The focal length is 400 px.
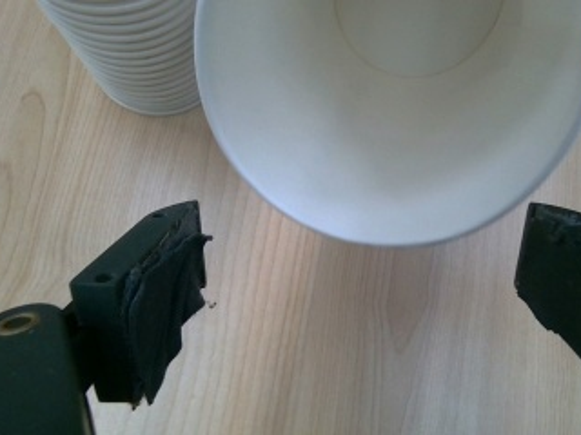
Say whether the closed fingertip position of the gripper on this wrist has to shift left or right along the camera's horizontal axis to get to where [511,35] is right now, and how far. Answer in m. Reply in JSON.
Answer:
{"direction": "right", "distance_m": 0.038}

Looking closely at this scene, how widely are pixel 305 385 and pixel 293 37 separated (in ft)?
0.53

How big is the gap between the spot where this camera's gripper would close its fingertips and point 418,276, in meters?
0.12

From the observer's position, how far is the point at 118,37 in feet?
0.54

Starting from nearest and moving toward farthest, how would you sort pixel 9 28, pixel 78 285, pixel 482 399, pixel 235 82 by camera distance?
pixel 78 285, pixel 235 82, pixel 482 399, pixel 9 28

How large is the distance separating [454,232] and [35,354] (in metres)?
0.08

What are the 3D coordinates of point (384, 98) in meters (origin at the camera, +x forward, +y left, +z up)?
(0.118, -0.028, 0.036)

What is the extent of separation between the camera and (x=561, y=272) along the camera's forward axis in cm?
8.0

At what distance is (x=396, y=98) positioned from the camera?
117mm

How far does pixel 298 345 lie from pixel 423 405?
72 mm

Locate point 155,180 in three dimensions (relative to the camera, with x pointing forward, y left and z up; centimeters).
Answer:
(21.8, 7.2, 2.0)

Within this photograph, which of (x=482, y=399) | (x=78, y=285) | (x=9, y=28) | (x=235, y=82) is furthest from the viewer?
(x=9, y=28)

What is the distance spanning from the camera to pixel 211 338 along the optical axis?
202 millimetres

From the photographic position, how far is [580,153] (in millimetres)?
236

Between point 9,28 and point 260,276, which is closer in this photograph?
point 260,276

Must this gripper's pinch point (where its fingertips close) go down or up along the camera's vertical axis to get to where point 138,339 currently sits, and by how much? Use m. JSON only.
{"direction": "down", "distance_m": 0.020}

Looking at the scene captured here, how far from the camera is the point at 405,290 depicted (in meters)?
0.21

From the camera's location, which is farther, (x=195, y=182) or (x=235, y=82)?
(x=195, y=182)

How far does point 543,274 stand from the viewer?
0.09 meters

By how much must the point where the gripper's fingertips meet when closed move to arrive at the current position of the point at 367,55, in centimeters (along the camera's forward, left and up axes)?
(1.2, -0.6, 5.3)

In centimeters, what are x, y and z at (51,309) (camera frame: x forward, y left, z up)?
(7.0, 4.0, -1.6)

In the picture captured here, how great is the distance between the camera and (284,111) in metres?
0.10

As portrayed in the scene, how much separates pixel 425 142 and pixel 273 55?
0.05 m

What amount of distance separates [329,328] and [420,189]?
4.95 inches

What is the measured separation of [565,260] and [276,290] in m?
0.15

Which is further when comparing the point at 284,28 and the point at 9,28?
the point at 9,28

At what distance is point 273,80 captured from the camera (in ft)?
0.34
